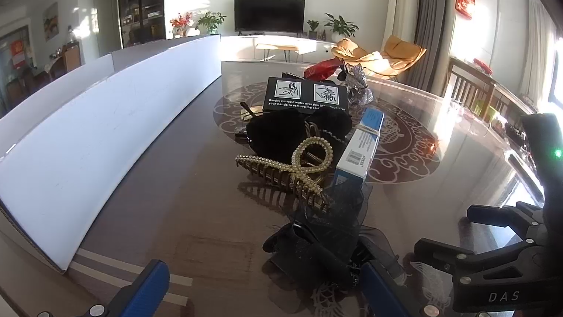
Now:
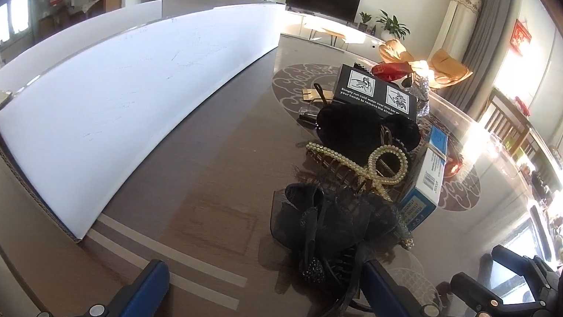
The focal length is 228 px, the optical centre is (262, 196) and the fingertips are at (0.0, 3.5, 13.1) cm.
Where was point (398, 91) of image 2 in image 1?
[326, 86]
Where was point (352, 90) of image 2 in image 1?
[279, 98]
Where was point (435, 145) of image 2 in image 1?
[366, 124]
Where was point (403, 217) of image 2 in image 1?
[335, 198]
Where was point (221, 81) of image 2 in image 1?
[167, 120]
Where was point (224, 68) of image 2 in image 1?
[167, 108]
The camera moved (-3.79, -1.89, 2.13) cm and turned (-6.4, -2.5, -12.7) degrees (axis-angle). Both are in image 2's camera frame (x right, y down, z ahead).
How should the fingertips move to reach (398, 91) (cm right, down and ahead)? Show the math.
In image 1: (326, 86)
Lens distortion: too large to triangulate
Depth by eye ≈ 21.2 cm
Right of the camera ≈ 15.9 cm
Down from the camera ≈ -12.4 cm
From the fingertips = (right, down, depth) − fingertips = (15.9, -12.4, 21.2) − (0.0, 3.5, 13.1) = (15.9, -15.9, 8.1) cm
Between the fingers? no
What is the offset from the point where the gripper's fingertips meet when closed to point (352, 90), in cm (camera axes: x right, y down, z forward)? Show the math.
In image 1: (279, 98)
Lens distortion: too large to triangulate
Depth by eye ≈ 21.2 cm
Right of the camera ≈ 9.6 cm
Down from the camera ≈ -11.4 cm
From the fingertips = (right, down, depth) − fingertips = (9.6, -11.4, 21.2) − (0.0, 3.5, 13.1) = (9.6, -14.9, 8.1) cm
Between the fingers? no
